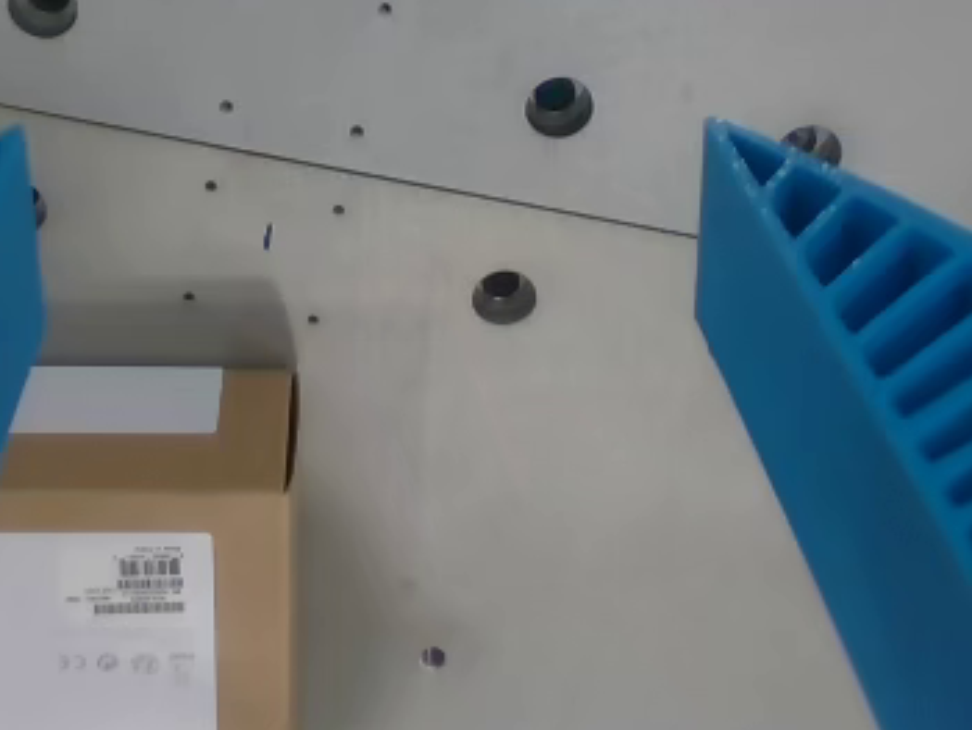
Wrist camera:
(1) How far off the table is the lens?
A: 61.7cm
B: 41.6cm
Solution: B
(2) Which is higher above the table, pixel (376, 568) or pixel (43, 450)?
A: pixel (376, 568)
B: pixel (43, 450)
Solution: B
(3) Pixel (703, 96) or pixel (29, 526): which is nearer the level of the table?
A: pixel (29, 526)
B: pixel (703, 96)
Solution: B
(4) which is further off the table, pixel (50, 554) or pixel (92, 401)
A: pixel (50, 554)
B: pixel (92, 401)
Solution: A
